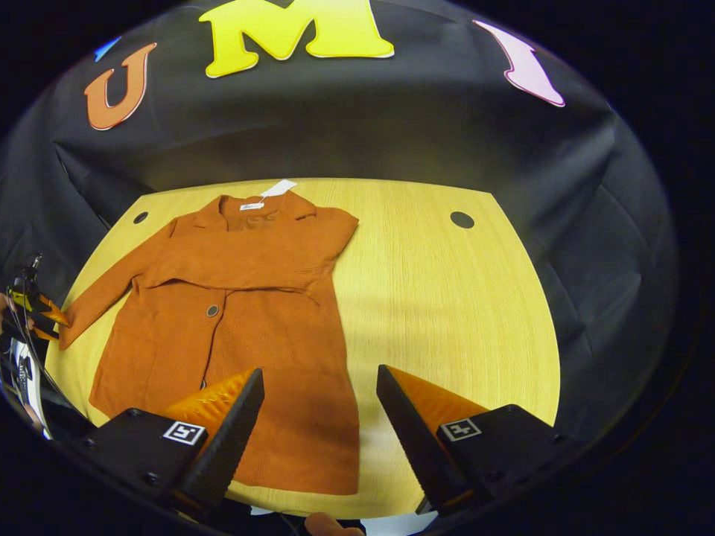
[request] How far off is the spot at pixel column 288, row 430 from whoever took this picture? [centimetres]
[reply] 20.9
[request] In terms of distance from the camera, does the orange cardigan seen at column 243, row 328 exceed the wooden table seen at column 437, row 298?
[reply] no
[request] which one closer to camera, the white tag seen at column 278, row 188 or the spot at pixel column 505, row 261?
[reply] spot at pixel column 505, row 261
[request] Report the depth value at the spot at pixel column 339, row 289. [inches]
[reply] 14.3
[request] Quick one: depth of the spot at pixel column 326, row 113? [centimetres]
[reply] 38.0
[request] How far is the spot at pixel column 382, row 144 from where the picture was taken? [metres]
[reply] 0.463
